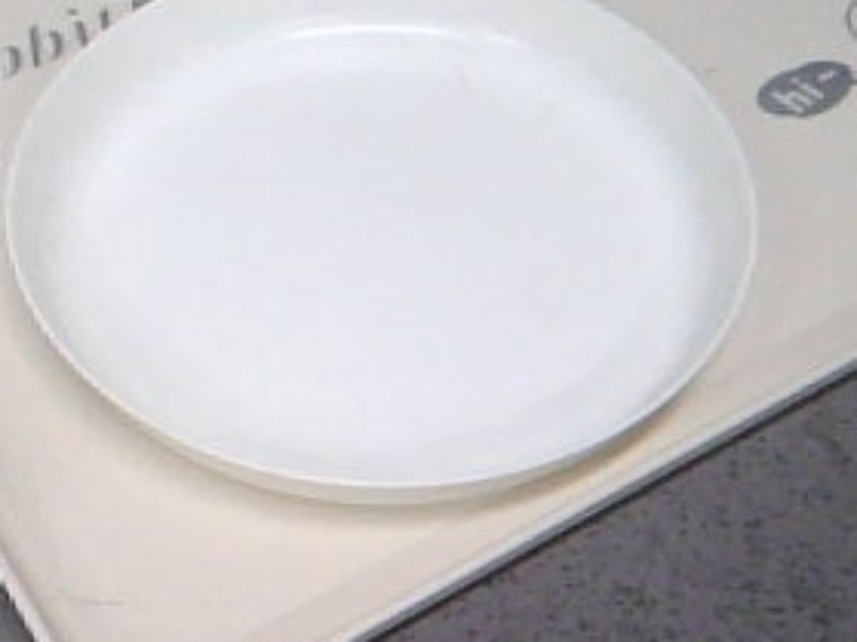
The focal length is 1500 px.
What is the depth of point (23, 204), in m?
0.375
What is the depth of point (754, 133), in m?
0.408
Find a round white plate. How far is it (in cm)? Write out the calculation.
Pixel: (379, 225)
Edge pixels: (7, 227), (754, 227)
Size in pixels = 754 − 7 = 747 px
Physical size ≈ 18.2 cm
Depth = focal length × physical size / size in pixels = 1500 × 18.2 / 747 = 36.5 cm
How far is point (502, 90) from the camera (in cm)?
41.5
